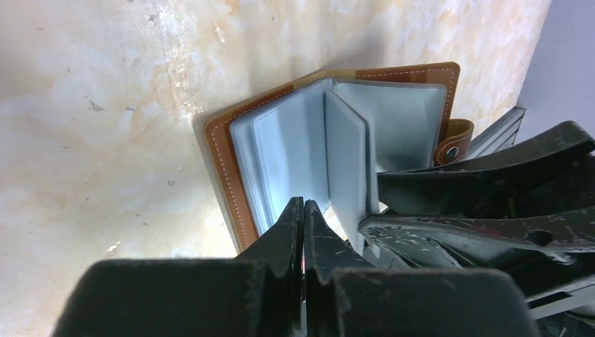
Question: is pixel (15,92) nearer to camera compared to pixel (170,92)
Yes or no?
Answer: Yes.

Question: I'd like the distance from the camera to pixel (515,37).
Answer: ~0.390 meters.

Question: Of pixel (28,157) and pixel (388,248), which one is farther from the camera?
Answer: Pixel (388,248).

